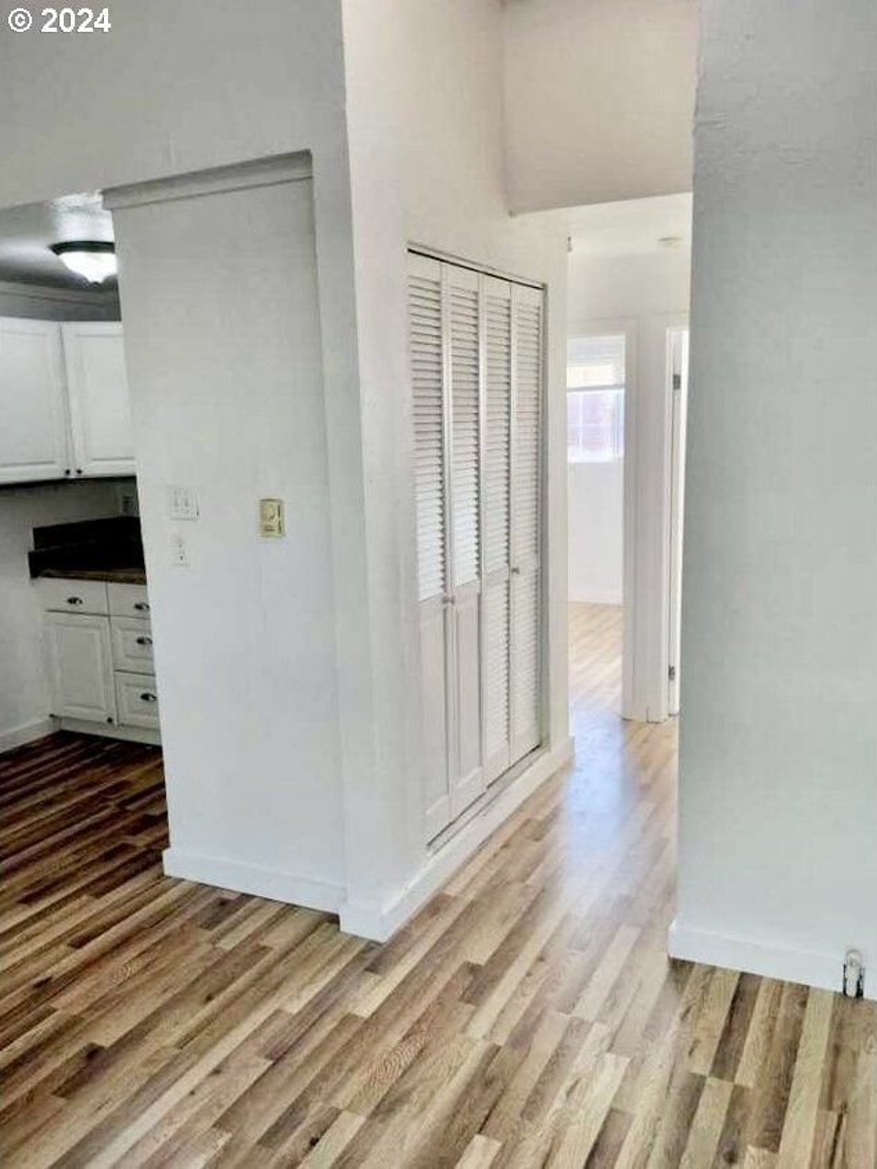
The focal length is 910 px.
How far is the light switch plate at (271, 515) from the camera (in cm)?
274.0
